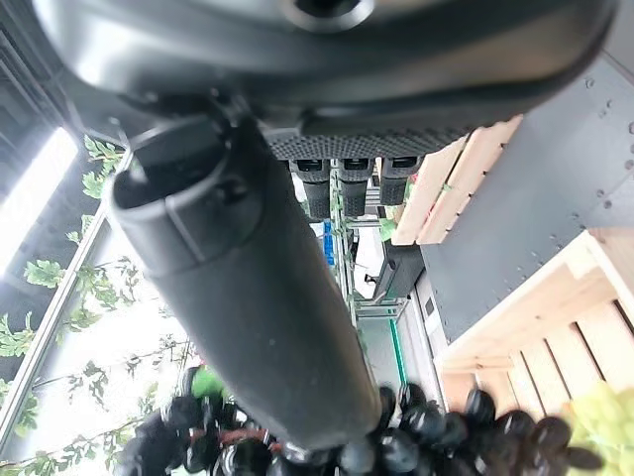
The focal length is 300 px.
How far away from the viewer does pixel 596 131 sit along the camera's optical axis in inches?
14.12

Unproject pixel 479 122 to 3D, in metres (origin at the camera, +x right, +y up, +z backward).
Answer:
(0.034, 0.025, -0.061)

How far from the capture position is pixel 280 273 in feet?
0.218

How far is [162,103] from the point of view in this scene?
0.157 ft

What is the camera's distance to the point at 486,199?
1.929 ft

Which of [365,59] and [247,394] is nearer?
[365,59]

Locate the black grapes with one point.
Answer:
(427, 436)

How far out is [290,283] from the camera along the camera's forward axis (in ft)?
0.226

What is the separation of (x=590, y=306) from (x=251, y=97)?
47.2 centimetres

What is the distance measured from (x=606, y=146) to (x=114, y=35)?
489 millimetres

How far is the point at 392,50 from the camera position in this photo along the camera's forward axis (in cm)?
4.5

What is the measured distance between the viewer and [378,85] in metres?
0.051

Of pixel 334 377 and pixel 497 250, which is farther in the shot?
pixel 497 250

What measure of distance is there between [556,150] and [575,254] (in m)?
0.241

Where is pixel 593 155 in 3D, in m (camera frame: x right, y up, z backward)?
(0.343, 0.110, -0.364)

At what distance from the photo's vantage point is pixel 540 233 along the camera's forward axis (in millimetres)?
457

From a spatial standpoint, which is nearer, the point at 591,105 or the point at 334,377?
the point at 334,377

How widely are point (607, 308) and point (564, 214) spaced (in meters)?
0.136
